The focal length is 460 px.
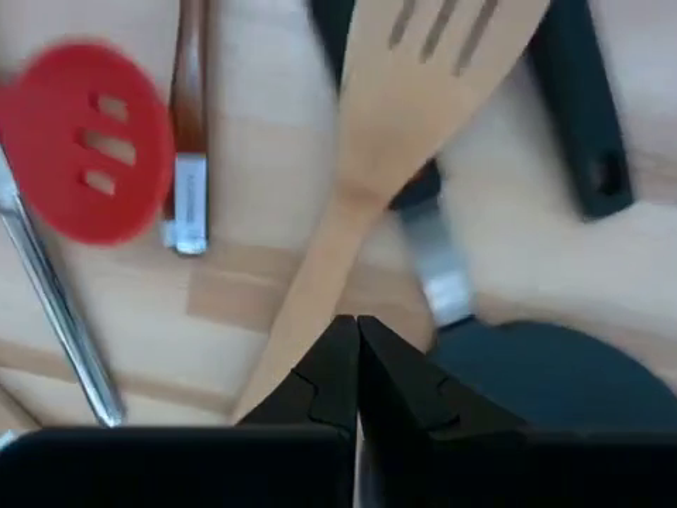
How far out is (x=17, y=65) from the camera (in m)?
0.182

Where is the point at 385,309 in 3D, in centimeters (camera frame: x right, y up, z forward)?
(2.0, -2.4, 20.1)

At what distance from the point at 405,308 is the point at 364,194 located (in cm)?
6.0

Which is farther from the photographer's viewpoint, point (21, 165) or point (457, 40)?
point (21, 165)

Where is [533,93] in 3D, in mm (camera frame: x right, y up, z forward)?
(78, 64, 188)

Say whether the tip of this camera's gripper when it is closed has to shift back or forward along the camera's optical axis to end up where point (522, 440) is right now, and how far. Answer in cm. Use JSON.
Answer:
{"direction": "back", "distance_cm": 7.3}

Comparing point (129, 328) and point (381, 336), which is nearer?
point (381, 336)

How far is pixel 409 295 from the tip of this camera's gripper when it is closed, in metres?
0.095

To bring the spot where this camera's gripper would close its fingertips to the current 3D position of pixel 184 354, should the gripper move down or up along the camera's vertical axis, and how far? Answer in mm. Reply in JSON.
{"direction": "down", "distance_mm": 27}

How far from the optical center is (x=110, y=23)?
180 mm

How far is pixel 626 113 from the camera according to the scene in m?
0.190

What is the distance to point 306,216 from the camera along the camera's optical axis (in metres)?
0.194

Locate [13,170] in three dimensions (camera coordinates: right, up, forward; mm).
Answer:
(-131, 34, 177)

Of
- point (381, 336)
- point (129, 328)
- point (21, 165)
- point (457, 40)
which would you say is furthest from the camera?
point (129, 328)

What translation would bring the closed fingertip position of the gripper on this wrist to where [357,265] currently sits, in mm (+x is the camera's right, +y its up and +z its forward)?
(3, 14, 88)

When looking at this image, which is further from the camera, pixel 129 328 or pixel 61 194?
pixel 129 328

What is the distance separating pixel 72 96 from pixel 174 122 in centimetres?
3.8

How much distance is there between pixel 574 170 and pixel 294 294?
0.396ft

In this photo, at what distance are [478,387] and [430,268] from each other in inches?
2.03

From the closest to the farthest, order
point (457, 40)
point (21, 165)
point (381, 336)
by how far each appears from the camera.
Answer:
point (381, 336)
point (457, 40)
point (21, 165)

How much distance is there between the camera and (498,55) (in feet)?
0.509

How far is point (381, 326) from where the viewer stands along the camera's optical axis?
96 mm

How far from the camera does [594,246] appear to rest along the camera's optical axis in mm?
199

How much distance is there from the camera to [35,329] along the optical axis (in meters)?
0.202

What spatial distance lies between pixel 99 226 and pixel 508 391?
0.167 metres

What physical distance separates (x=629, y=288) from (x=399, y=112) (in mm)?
129

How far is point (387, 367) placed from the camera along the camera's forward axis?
0.076 meters
